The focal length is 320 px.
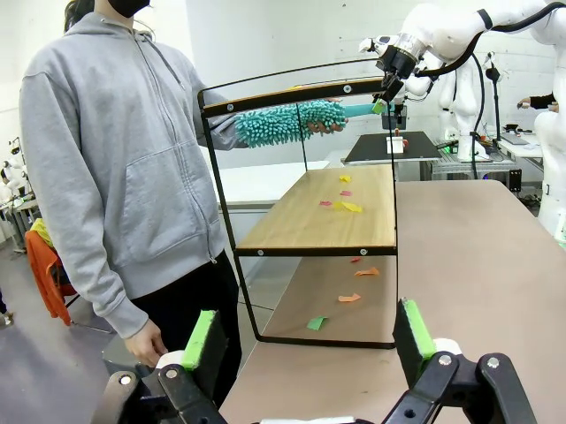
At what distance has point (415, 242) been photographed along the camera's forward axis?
661 mm

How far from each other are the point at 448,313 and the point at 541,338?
160 mm

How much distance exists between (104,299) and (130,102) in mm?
356

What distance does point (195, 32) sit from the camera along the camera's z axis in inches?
68.93

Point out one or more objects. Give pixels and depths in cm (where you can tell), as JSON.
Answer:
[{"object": "shelf", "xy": [318, 216], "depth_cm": 45.6}, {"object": "duster", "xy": [283, 122]}]

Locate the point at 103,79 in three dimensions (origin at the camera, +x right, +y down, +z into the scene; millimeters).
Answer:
(-321, -245, 471)

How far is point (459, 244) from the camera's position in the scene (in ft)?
2.033

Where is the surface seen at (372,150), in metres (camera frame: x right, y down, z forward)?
(0.596, -0.449, 2.069)

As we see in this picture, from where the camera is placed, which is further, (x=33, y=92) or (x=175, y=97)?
(x=175, y=97)

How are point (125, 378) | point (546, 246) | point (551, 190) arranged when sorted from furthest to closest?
point (551, 190)
point (546, 246)
point (125, 378)

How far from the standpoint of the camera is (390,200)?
474 millimetres

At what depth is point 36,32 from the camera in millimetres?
2001

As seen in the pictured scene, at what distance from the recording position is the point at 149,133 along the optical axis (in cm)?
55.4

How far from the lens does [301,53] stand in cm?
304.5

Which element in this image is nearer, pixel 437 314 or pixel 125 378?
pixel 125 378

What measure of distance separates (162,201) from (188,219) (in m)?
0.073

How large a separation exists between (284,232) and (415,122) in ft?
10.391

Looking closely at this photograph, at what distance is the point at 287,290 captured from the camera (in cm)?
57.3
